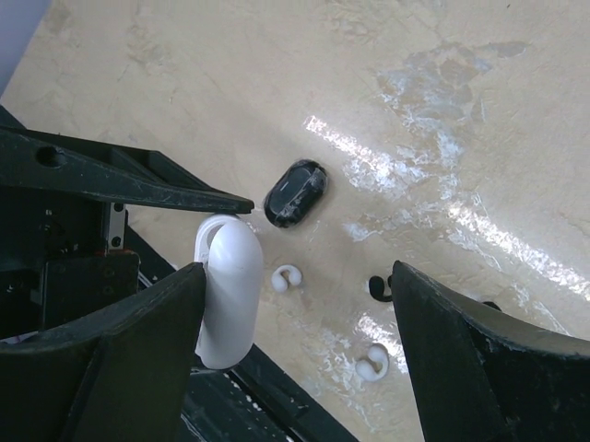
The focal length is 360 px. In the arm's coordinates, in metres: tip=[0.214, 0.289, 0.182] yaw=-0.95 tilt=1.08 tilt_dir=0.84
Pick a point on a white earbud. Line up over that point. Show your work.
White earbud: at (277, 280)
Where the gripper would land: (373, 278)
Offset right in the picture ≈ -0.084 m
Offset up in the picture ≈ -0.001 m
Picture right, in the arm's axes = (cos(yaw), sin(yaw)) = (cos(-0.95), sin(-0.95)) = (0.582, -0.813)
Picture up, in the arm's axes = (-sin(yaw), cos(yaw)) = (0.813, 0.582)
Move = offset right × picture right + offset up × picture up = -0.084 × (0.582, -0.813) + (-0.001) × (0.813, 0.582) = (-0.050, 0.068) m
Goal = tip + move = (0.214, 0.289) + (-0.050, 0.068) = (0.164, 0.357) m
Length of the move = √((-0.050)² + 0.068²) = 0.084 m
Lined up before the move (within 0.02 m)? 0.084 ≥ 0.02, so no
